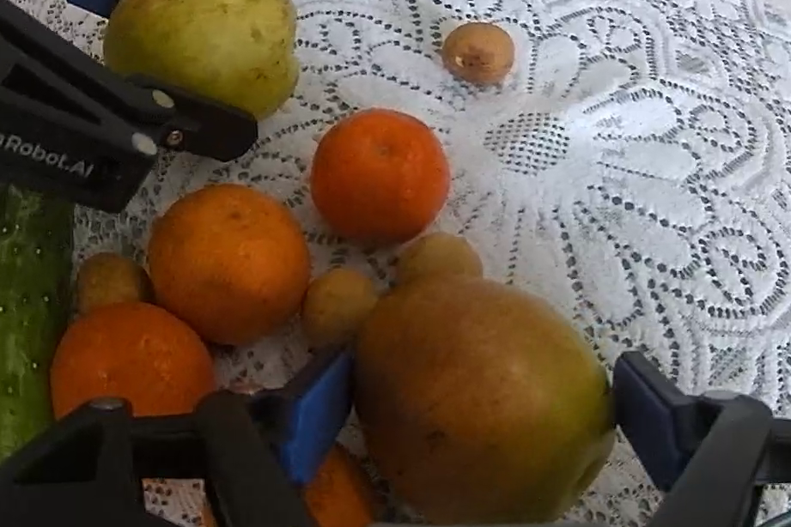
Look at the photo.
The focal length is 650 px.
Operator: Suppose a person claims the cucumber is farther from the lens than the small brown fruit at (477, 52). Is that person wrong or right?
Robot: Wrong.
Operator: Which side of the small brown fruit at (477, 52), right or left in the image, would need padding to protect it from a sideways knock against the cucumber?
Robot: Left.
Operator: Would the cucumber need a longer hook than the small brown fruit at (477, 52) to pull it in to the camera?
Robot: No.
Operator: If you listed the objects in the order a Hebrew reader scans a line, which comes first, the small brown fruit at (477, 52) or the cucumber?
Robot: The small brown fruit.
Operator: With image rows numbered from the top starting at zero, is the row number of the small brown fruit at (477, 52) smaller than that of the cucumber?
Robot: Yes.
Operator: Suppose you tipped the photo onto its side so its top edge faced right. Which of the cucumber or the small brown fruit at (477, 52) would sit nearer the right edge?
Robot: The small brown fruit.
